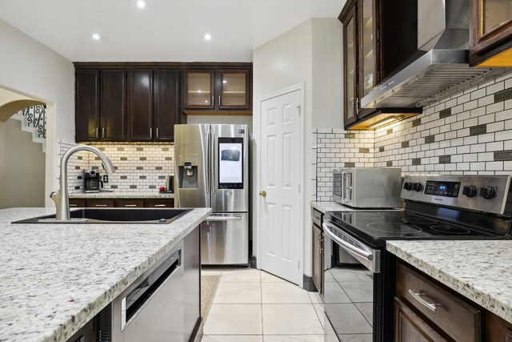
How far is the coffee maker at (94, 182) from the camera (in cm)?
407.4
